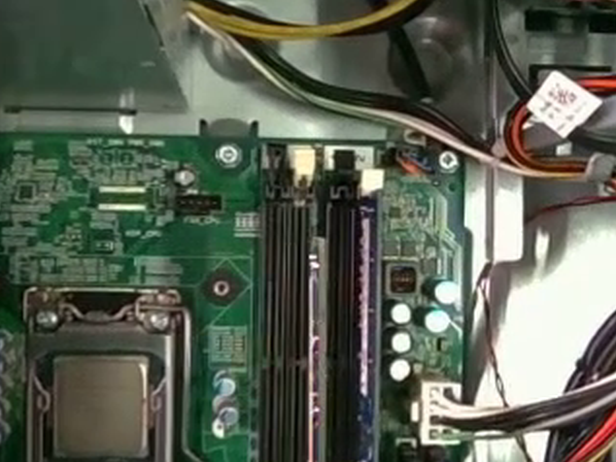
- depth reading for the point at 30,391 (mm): 240
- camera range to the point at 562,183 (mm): 277
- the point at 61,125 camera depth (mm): 252
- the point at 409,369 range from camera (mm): 248
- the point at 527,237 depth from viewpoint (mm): 278
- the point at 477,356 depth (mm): 271
